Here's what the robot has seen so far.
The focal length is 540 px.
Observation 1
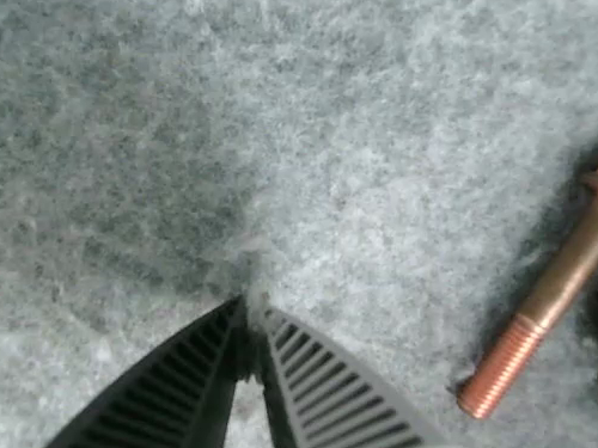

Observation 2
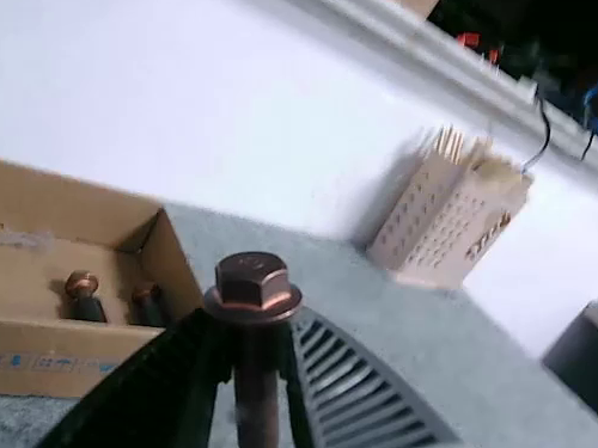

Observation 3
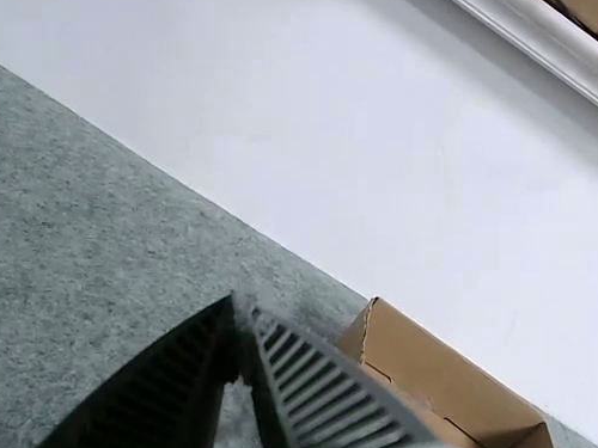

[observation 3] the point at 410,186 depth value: 446 millimetres
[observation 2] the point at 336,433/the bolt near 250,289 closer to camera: the point at 336,433
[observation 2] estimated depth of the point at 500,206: 648 millimetres
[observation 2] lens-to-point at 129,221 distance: 401 millimetres
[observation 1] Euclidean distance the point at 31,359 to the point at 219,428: 63 millimetres
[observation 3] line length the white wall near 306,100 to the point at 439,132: 107 millimetres
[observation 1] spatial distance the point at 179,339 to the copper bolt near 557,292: 94 millimetres
